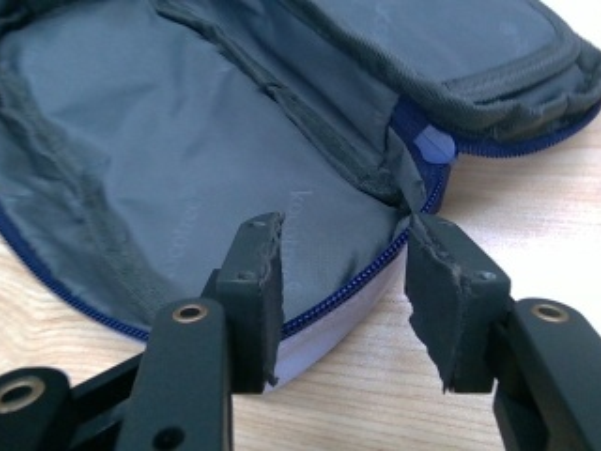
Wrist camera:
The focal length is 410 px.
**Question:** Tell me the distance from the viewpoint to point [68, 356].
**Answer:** The picture puts point [68, 356] at a depth of 158 mm.

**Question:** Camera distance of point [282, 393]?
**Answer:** The camera sees point [282, 393] at a depth of 138 mm.

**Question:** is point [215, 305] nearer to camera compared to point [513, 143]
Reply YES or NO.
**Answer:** YES

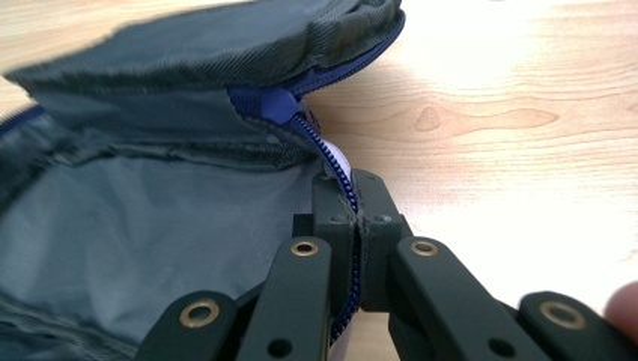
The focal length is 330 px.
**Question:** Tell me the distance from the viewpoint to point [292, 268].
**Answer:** The picture puts point [292, 268] at a depth of 65 mm.

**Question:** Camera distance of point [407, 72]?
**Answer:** The camera sees point [407, 72] at a depth of 185 mm.

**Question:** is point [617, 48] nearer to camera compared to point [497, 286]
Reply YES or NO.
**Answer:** NO

